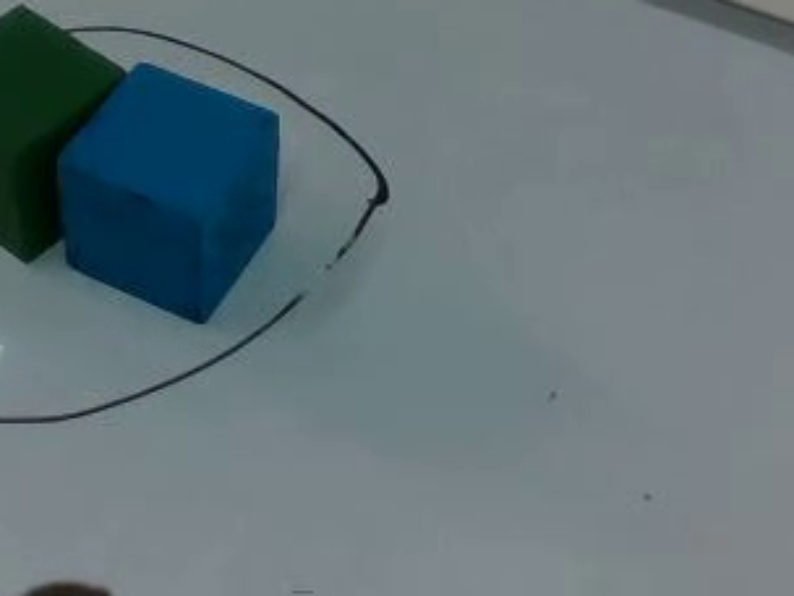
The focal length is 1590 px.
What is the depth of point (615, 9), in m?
0.593
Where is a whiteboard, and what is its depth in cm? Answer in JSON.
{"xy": [581, 531], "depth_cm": 44.1}
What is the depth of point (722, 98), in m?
0.560
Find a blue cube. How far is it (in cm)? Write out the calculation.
Location: (173, 168)
Endpoints: (123, 291), (211, 89)
Apparent size = sqrt((211 - 123)^2 + (291 - 89)^2) = 220 px
True size: about 6.7 cm
Distance = focal length * true size / apparent size = 1590 * 6.7 / 220 = 48.4 cm
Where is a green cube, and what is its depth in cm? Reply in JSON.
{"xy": [6, 100], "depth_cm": 48.1}
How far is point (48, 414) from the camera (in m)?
0.464
